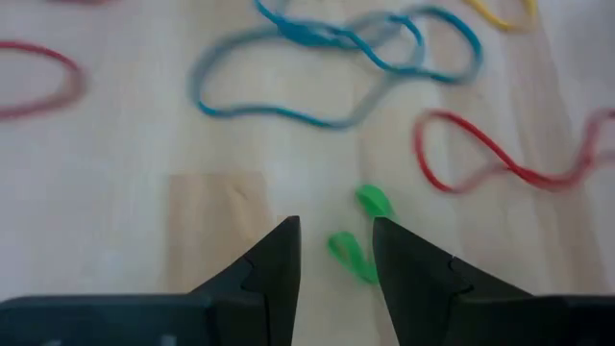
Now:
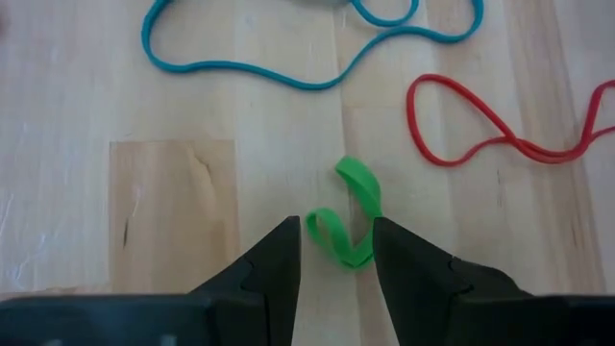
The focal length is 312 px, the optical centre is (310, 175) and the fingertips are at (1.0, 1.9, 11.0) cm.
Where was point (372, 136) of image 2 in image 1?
[384, 167]
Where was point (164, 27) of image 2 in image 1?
[211, 79]
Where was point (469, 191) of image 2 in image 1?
[475, 215]
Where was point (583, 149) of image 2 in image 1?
[580, 175]
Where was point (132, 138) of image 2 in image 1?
[183, 172]
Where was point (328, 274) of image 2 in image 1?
[346, 289]
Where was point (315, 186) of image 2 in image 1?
[336, 212]
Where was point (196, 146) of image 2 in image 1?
[235, 178]
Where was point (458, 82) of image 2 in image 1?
[461, 117]
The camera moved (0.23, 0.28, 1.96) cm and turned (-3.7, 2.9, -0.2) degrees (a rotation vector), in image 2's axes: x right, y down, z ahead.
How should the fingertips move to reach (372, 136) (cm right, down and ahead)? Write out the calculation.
In image 1: (384, 167)
Lens distortion: small
Corrected for the turn = (384, 167) rotated by (3.7, -2.9, 0.2) degrees = (368, 147)
Shift in y = 147 − 136 = 11 px
Pixels from centre = 147 − 175 = -28 px
Depth = (focal length × move down − pixels from centre × move ahead) / shift = (312 × 0.28 − (-28) × 1.96) / 11 = (87.36 − (-54.88)) / 11 = 142.24 / 11 = 12.9 cm
Right of the camera = (x − centre x) × depth / focal length = (372 − 310) × 12.9 / 312 = 2.6 cm
Down from the camera = (y − centre y) × depth / focal length = (136 − 175) × 12.9 / 312 = -1.6 cm
Offset = (right, down, depth) − fingertips = (2.6, -1.6, 12.9) − (1.0, 1.9, 11.0) = (1.6, -3.5, 1.9) cm
Between the fingers? no
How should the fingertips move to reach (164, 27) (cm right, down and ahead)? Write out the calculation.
In image 1: (211, 79)
Lens distortion: small
Corrected for the turn = (211, 79) rotated by (3.7, -2.9, 0.2) degrees = (191, 54)
Shift in x = 191 − 164 = 27 px
Pixels from centre = 191 − 310 = -119 px
Depth = (focal length × move right − pixels from centre × move ahead) / shift = (312 × 0.23 − (-119) × 1.96) / 27 = (71.76 − (-233.24)) / 27 = 305 / 27 = 11.3 cm
Right of the camera = (x − centre x) × depth / focal length = (164 − 310) × 11.3 / 312 = -5.3 cm
Down from the camera = (y − centre y) × depth / focal length = (27 − 175) × 11.3 / 312 = -5.4 cm
Offset = (right, down, depth) − fingertips = (-5.3, -5.4, 11.3) − (1.0, 1.9, 11.0) = (-6.3, -7.3, 0.3) cm
Between the fingers? no
